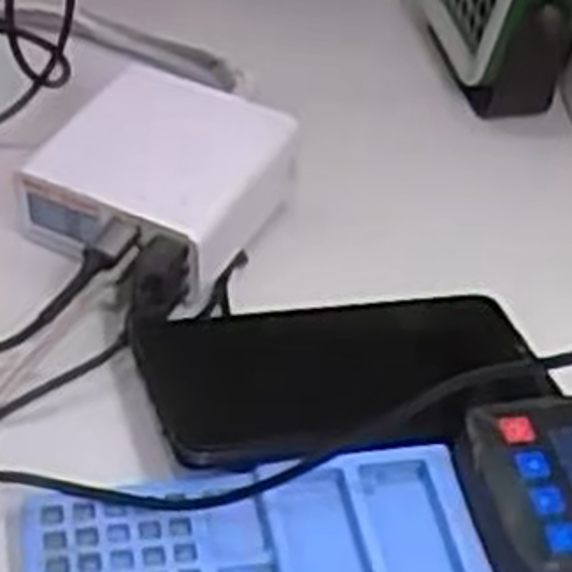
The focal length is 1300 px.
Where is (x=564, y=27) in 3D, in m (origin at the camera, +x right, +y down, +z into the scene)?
(0.126, -0.117, 0.599)

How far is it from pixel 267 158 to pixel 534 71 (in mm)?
158

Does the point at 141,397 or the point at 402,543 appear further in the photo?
the point at 141,397

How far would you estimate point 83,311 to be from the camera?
20.09 inches

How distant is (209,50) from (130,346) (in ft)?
0.670

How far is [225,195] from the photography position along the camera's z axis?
0.509 metres

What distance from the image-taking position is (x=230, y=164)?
523 mm

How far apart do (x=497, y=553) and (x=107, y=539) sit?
0.127 m

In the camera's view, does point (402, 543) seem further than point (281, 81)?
No

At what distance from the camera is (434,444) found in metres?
0.459

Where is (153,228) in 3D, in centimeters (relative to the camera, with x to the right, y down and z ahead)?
(-5.1, -2.2, 50.0)

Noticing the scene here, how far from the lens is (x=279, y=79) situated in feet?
2.067

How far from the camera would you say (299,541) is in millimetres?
440

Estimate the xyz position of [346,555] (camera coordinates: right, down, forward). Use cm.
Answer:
(2.0, 9.1, 43.6)

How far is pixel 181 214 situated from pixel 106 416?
0.275ft

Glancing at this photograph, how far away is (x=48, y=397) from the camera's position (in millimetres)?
479

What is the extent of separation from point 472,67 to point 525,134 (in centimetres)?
4.6

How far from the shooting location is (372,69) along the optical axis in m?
0.648

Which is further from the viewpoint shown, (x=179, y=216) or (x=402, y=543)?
(x=179, y=216)

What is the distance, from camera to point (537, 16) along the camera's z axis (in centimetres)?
59.1

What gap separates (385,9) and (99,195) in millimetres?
271

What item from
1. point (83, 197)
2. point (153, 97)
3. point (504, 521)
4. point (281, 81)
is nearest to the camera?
point (504, 521)

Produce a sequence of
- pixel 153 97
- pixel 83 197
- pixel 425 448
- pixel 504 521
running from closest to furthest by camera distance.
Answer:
pixel 504 521
pixel 425 448
pixel 83 197
pixel 153 97
